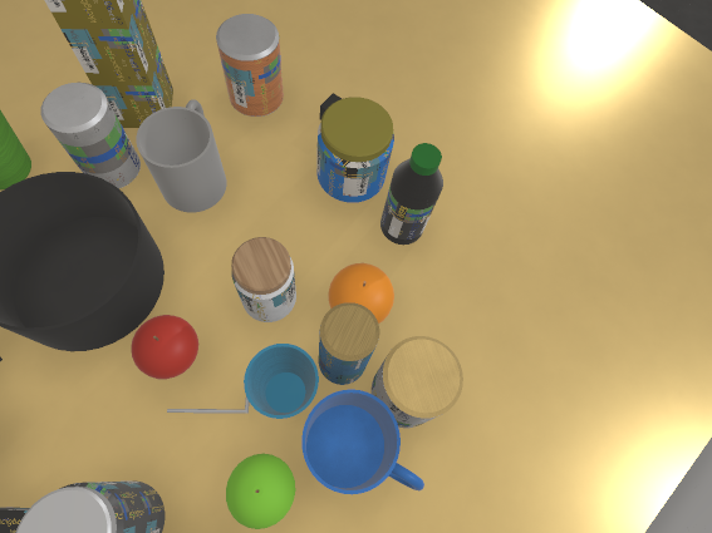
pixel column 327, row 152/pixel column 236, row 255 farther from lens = Pixel column 327, row 152
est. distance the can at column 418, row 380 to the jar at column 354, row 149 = 10.1 inches
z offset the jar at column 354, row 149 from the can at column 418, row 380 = 3.7 inches
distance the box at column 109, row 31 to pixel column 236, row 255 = 10.6 inches
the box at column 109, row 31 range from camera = 20.5 inches
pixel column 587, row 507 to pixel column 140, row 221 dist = 21.5 inches
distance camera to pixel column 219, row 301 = 23.1 inches
